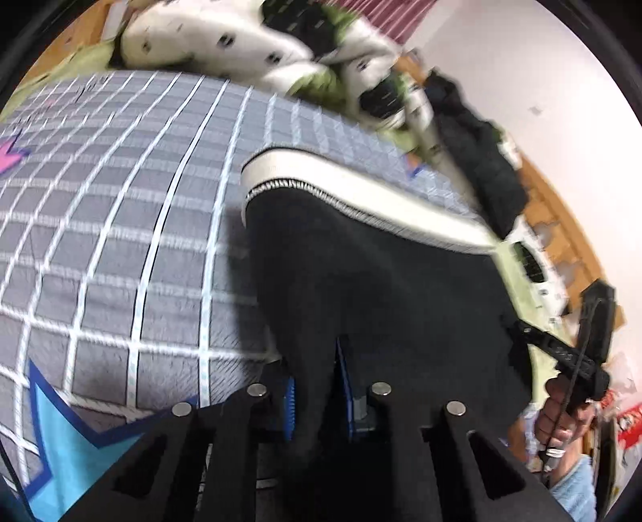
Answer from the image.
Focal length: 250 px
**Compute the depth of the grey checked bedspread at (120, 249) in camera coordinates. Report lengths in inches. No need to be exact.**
Measured from the camera, the grey checked bedspread at (120, 249) is 5 inches away.

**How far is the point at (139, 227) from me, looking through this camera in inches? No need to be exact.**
From the lens, the point at (139, 227) is about 5 inches away.

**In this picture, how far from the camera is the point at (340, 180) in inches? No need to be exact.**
The point at (340, 180) sits 6 inches from the camera.

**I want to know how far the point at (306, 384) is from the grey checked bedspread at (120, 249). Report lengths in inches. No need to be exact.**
The real-world distance between the point at (306, 384) and the grey checked bedspread at (120, 249) is approximately 5 inches.

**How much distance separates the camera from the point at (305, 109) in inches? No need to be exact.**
The distance between the lens and the point at (305, 109) is 14 inches.

